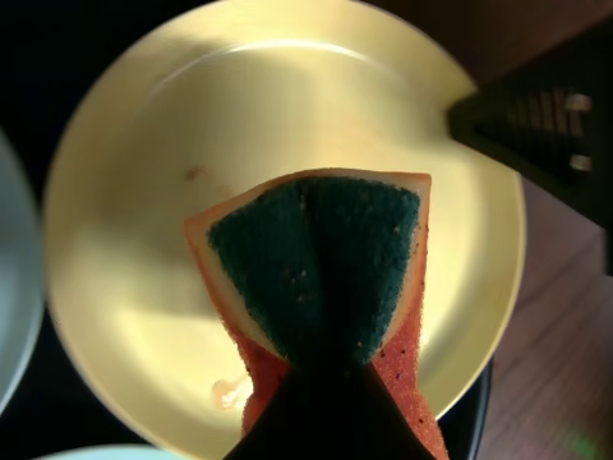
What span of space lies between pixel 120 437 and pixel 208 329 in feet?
0.174

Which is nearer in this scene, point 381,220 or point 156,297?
point 381,220

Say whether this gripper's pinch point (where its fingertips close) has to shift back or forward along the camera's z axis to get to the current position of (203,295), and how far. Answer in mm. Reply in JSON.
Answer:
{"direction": "forward", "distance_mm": 72}

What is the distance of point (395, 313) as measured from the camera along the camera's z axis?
0.079 m

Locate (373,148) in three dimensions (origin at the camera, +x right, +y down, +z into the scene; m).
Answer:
(0.030, -0.036, 0.185)

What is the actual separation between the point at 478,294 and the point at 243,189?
12.1 centimetres

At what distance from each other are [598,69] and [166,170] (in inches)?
5.69

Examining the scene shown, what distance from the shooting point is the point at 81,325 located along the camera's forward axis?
0.151m

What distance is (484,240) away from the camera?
0.195m

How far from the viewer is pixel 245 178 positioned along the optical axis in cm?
17.0

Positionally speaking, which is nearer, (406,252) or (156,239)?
(406,252)

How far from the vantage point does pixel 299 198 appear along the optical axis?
8.2 cm

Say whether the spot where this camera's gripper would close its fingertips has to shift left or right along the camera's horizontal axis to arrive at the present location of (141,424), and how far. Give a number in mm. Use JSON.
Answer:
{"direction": "left", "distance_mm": 65}

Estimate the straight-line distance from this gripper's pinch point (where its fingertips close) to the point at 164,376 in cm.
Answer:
9.5

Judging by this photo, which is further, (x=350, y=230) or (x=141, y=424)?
(x=141, y=424)

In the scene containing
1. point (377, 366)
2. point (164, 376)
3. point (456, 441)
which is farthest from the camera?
point (456, 441)

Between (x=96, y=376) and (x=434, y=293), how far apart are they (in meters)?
0.146

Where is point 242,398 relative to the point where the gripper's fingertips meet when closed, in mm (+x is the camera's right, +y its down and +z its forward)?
(-32, 37, 81)

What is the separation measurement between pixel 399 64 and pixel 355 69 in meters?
0.019

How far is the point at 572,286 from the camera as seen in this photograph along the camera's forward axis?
24.5cm

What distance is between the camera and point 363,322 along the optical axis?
2.94 inches

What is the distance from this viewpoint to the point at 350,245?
7.8 centimetres

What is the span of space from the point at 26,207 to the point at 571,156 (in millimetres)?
181

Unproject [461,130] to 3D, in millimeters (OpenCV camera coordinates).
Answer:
(65, -41, 169)

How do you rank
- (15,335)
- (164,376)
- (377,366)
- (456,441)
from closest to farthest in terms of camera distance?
1. (377,366)
2. (15,335)
3. (164,376)
4. (456,441)

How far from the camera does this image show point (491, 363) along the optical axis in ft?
0.673

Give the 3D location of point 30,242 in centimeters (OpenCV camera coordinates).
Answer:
(-9.3, 0.4, 14.5)
